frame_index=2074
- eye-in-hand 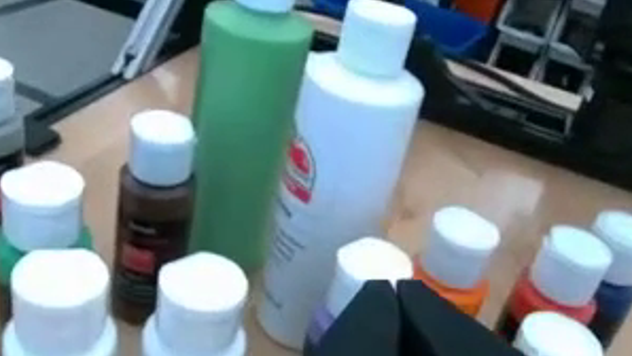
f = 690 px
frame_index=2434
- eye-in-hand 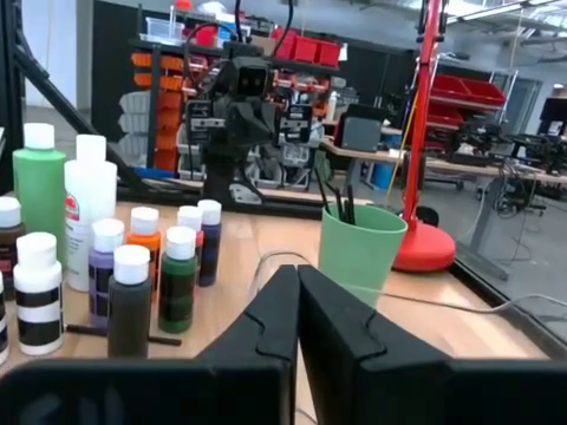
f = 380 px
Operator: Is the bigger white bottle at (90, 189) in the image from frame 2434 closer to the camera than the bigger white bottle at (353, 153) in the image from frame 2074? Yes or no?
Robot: no
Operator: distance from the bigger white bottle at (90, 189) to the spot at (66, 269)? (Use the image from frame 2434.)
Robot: around 0.127 m
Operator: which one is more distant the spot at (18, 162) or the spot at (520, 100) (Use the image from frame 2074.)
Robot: the spot at (520, 100)
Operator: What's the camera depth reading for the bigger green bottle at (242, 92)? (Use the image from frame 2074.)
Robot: around 0.309 m
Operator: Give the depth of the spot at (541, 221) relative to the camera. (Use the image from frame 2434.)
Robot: around 4.309 m
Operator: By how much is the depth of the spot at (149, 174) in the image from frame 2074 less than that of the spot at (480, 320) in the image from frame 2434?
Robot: 0.197 m
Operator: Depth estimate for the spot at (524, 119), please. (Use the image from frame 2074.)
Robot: around 0.576 m
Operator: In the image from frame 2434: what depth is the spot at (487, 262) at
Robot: around 2.983 m
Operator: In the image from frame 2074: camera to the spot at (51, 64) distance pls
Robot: around 2.434 m
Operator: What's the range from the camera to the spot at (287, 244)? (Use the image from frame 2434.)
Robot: around 0.613 m
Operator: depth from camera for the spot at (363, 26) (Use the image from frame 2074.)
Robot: around 0.265 m
